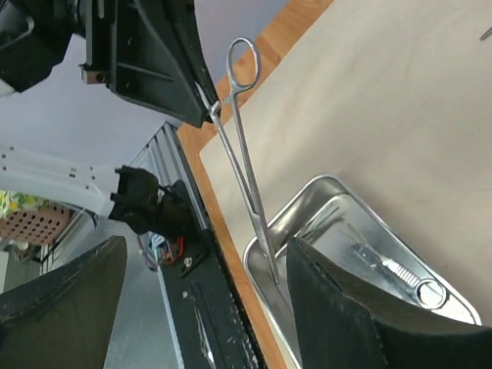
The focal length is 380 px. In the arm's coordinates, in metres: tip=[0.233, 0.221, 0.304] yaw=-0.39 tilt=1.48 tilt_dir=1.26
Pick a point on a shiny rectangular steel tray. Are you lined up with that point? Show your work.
Shiny rectangular steel tray: at (325, 213)
Going straight down, the gripper lands at: (437, 354)
Offset right in the image ≈ -0.080 m
Offset up in the image ≈ 0.175 m
Image right, in the arm's axes = (cos(yaw), sin(yaw)) = (cos(-0.39), sin(-0.39)) = (0.925, -0.380)
Image up, in the arm's axes = (-sin(yaw), cos(yaw)) = (0.380, 0.925)
Move = offset right × image right + offset up × image up = -0.080 × (0.925, -0.380) + 0.175 × (0.380, 0.925) = (-0.008, 0.192) m
Target = tip + move = (0.233, 0.221) + (-0.008, 0.192) = (0.225, 0.413) m
Length of the move = √((-0.008)² + 0.192²) = 0.192 m
Lined up (within 0.02 m)? 0.192 ≥ 0.02, so no
